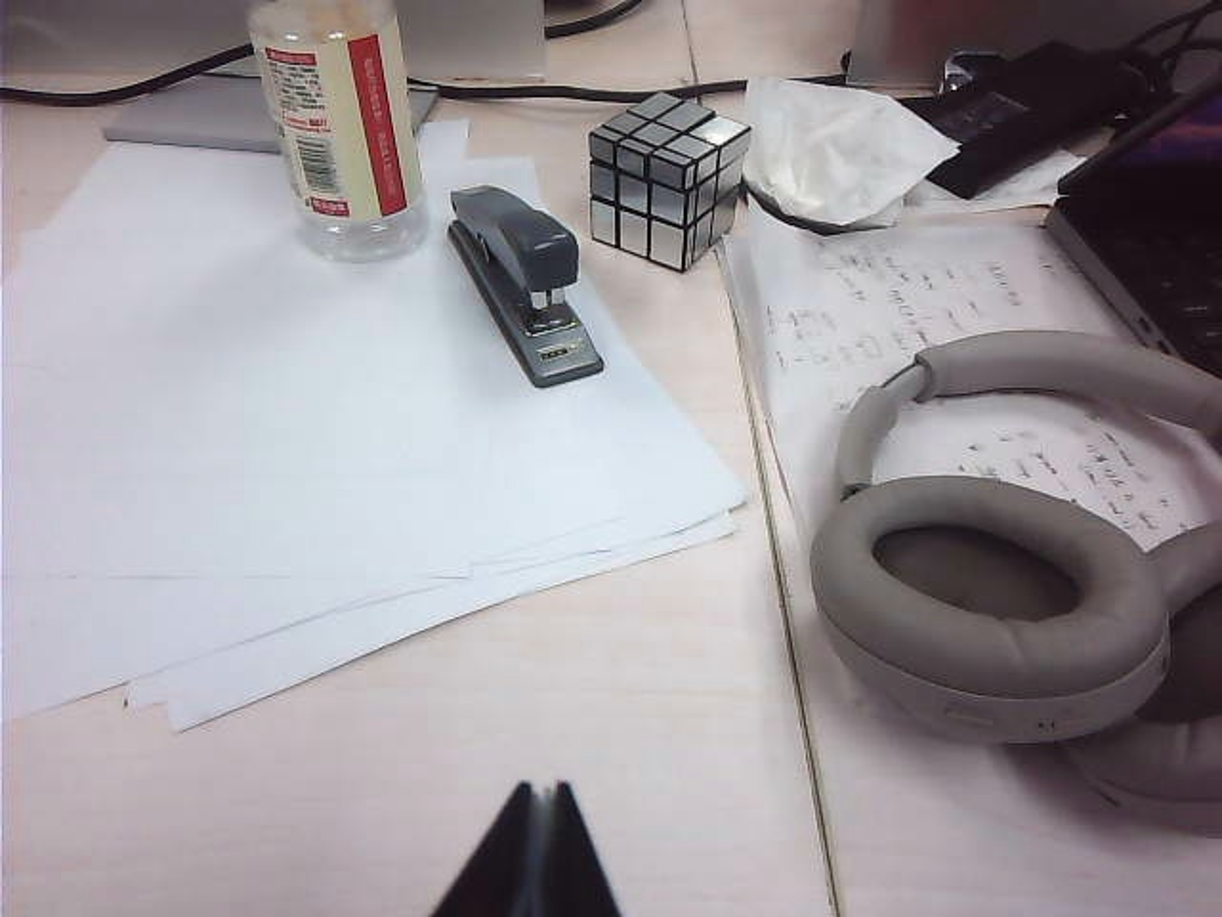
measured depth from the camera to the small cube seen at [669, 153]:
16.1 inches
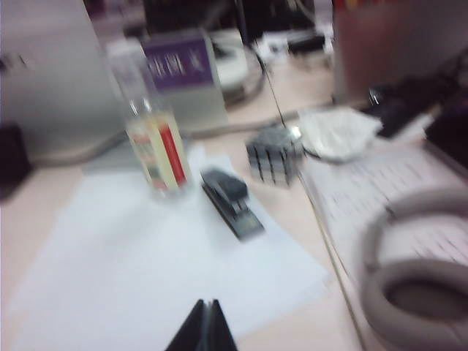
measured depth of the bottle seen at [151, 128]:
16.0 inches
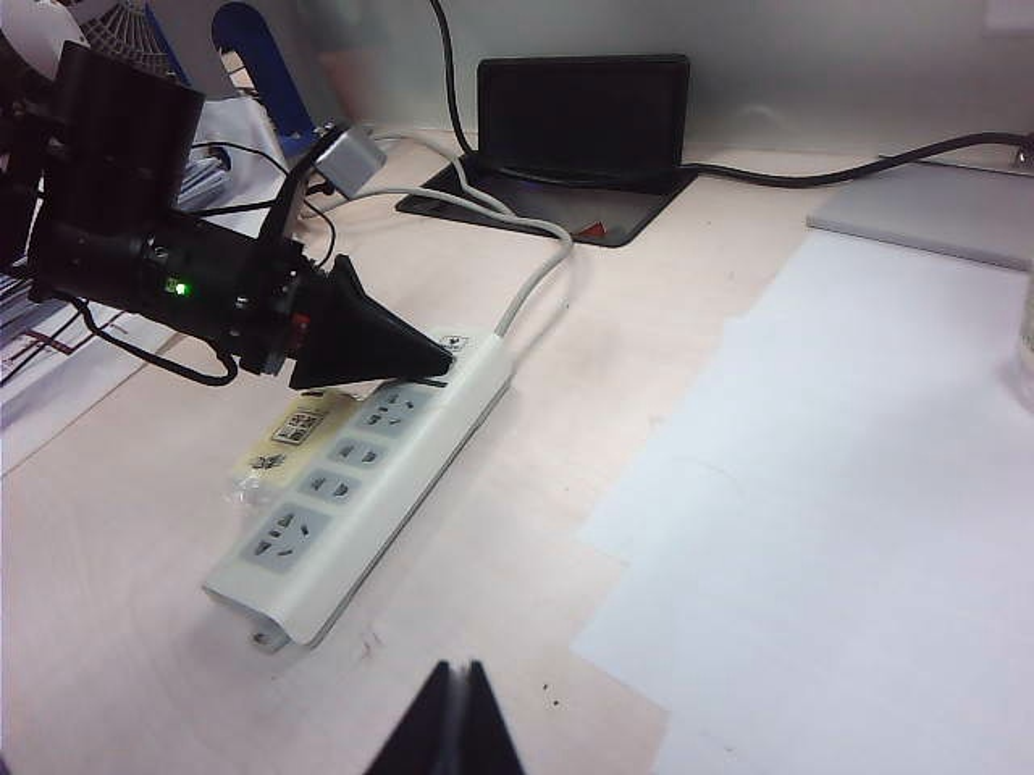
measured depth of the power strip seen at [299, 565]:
13.1 inches
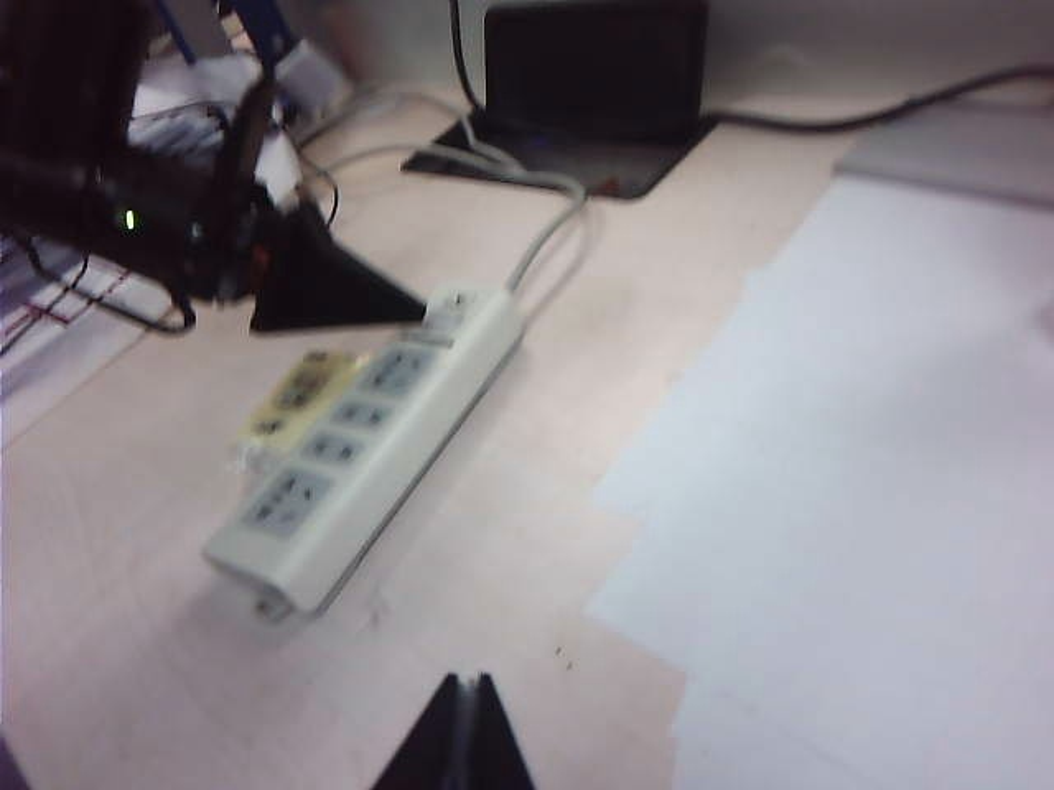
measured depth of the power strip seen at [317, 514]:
13.0 inches
